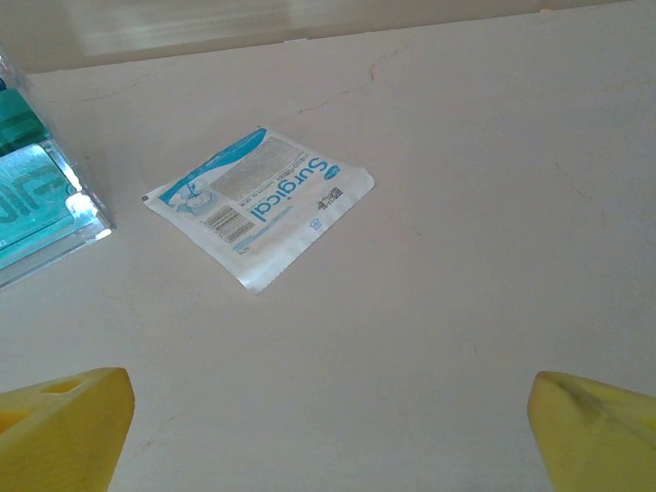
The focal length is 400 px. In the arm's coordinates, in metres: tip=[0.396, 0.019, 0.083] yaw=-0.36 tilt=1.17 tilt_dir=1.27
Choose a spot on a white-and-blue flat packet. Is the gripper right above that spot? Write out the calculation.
White-and-blue flat packet: pixel (261, 200)
Where the gripper would land: (356, 461)
Gap right in the picture ≈ -0.050 m
Gap up in the picture ≈ 0.142 m
Picture right, in the arm's axes = (cos(yaw), sin(yaw)) = (cos(-0.36), sin(-0.36)) = (0.936, -0.352)
Picture up, in the arm's axes = (-sin(yaw), cos(yaw)) = (0.352, 0.936)
Move = gap right · picture right + gap up · picture up = -0.050 · (0.936, -0.352) + 0.142 · (0.352, 0.936) = (0.003, 0.151) m
Goal = tip + move = (0.396, 0.019) + (0.003, 0.151) = (0.399, 0.170) m
Length of the move = √(0.003² + 0.151²) = 0.151 m
Lined up (within 0.02 m)? 0.151 ≥ 0.02, so no
